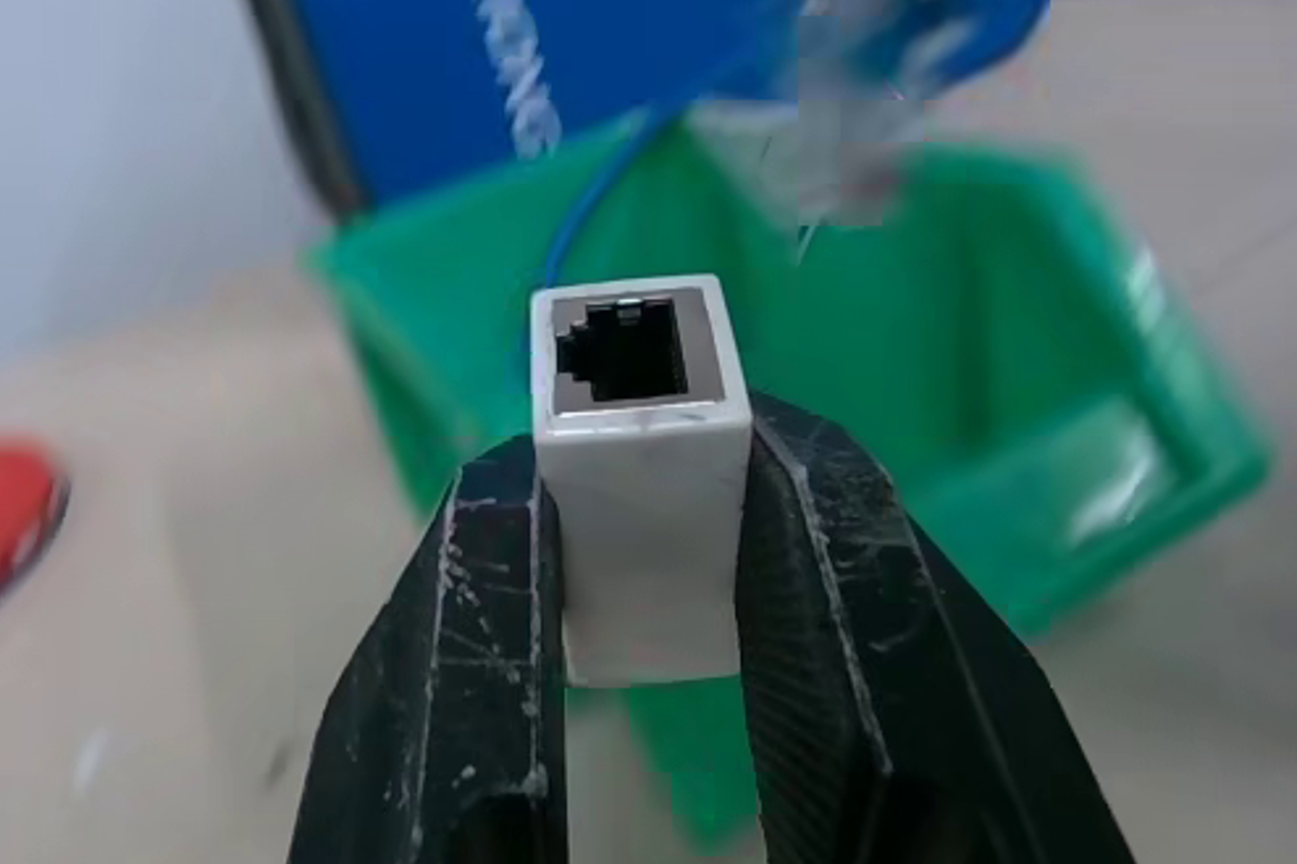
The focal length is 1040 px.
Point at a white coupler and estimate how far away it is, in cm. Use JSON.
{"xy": [636, 453], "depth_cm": 8.4}
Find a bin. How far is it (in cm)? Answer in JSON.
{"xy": [1072, 395], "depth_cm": 18.2}
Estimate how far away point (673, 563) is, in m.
0.091
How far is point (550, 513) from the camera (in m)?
0.080
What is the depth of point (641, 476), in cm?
8.5
